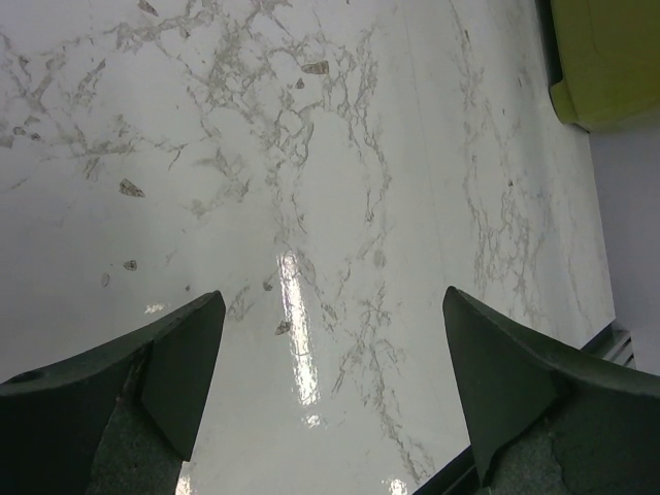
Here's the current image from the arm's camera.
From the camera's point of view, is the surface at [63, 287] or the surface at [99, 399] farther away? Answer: the surface at [63, 287]
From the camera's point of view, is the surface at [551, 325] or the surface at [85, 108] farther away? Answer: the surface at [551, 325]
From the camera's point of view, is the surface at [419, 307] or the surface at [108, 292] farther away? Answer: the surface at [419, 307]
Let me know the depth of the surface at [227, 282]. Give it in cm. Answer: ~20.4 cm
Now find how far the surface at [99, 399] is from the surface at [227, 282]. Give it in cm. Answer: ~13.3 cm
